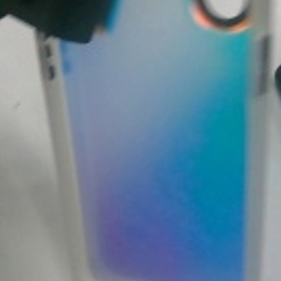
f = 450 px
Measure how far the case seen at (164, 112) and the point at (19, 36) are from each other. around 35.2 centimetres
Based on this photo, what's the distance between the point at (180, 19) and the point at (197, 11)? around 0.5 centimetres
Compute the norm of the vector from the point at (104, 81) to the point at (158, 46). around 2.3 centimetres
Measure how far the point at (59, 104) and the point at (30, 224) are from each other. around 15.2 centimetres
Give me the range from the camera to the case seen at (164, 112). around 13.8 centimetres
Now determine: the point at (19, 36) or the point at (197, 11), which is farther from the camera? the point at (19, 36)
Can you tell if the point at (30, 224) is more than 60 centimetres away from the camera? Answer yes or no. no
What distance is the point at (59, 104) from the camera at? around 15.6 centimetres
